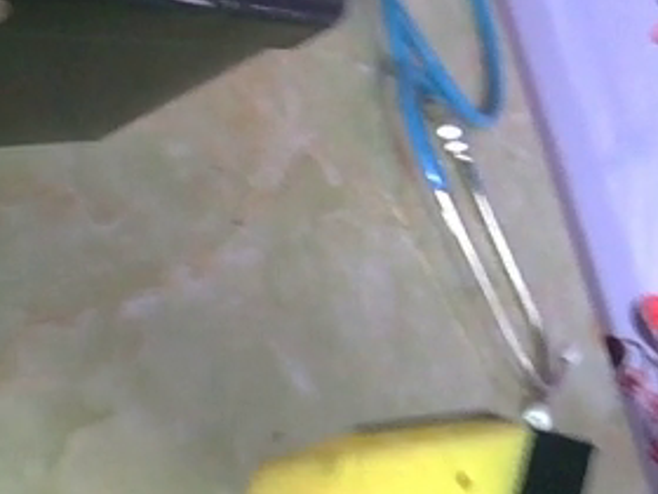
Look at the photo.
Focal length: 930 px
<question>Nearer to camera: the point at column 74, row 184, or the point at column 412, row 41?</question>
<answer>the point at column 74, row 184</answer>
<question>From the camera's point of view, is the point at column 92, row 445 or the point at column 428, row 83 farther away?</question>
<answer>the point at column 428, row 83</answer>
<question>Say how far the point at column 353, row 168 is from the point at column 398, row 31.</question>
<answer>8.7 cm</answer>
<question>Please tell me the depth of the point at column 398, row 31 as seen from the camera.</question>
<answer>43.8 cm</answer>
